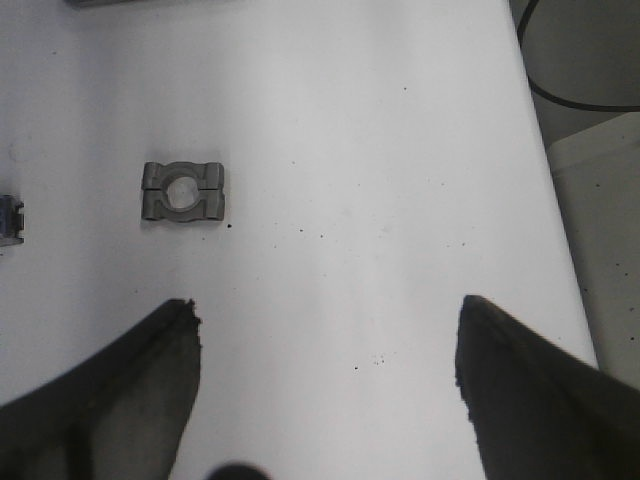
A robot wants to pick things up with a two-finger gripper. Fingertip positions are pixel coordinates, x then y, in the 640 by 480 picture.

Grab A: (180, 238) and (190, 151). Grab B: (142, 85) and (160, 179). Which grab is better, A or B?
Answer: A

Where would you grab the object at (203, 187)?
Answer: [[183, 240], [188, 150]]

